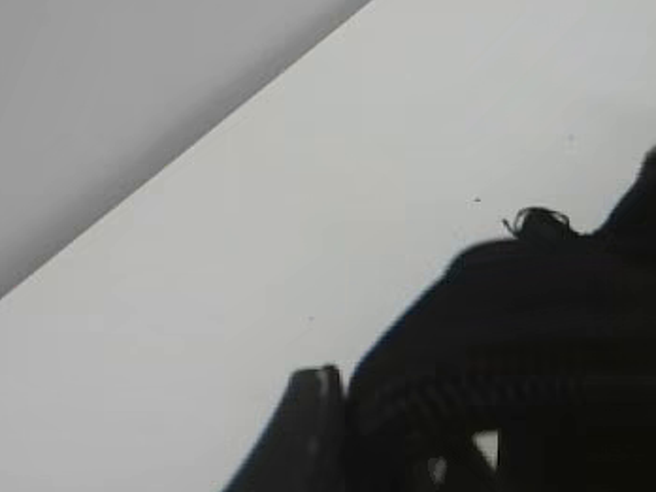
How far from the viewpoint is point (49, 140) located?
0.415 meters

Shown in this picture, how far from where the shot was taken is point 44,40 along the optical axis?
39.5cm

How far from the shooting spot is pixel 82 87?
417mm

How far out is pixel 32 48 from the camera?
39.3 cm
